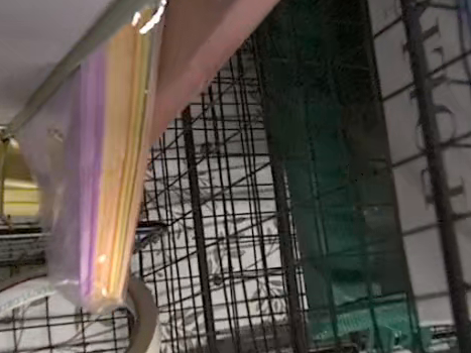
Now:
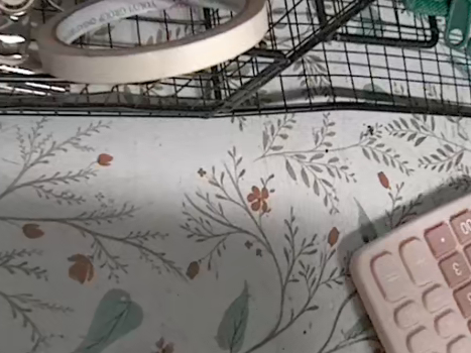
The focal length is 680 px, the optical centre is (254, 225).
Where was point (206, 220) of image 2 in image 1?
out of view
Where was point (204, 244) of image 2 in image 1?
out of view
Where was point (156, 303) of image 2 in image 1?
out of view
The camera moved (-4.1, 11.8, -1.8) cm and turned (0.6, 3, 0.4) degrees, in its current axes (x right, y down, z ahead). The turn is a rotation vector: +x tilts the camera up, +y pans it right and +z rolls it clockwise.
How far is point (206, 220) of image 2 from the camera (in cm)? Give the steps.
Same point in image 1: out of view, so can't triangulate
Depth by eye ≈ 32.1 cm
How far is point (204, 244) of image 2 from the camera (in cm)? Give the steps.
Same point in image 1: out of view, so can't triangulate
Depth by eye ≈ 31.8 cm
